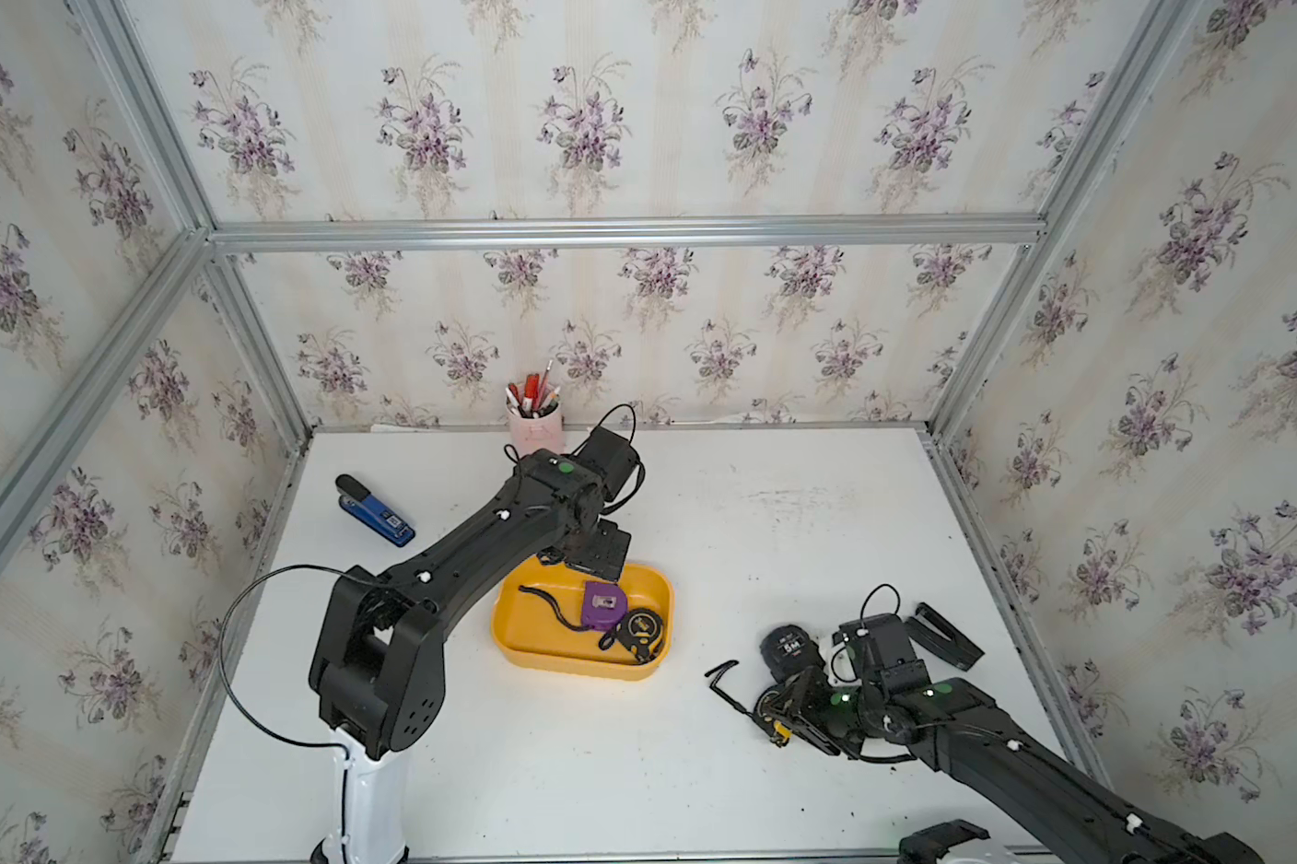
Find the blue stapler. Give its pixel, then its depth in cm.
(360, 504), 108.2 cm
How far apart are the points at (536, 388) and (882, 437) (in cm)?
64.4
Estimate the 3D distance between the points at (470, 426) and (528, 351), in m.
0.198
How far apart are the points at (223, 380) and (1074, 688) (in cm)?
133.4
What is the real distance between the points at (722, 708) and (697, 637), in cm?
10.4
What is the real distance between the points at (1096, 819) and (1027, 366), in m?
0.782
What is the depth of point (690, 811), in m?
0.821
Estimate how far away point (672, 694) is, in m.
0.919
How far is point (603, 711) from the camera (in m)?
0.921
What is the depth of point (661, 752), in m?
0.862
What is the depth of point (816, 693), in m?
0.776
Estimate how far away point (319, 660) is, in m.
0.529
